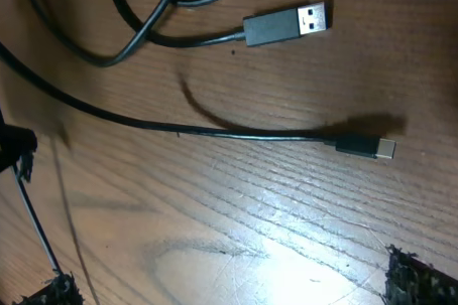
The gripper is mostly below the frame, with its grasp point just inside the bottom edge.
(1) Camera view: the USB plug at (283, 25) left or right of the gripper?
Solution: Right, as far as I can tell.
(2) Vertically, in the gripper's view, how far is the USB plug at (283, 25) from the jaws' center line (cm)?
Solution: Jog 7.2 cm up.
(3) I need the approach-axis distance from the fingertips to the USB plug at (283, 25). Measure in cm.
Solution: Roughly 10.3 cm ahead of the tips.
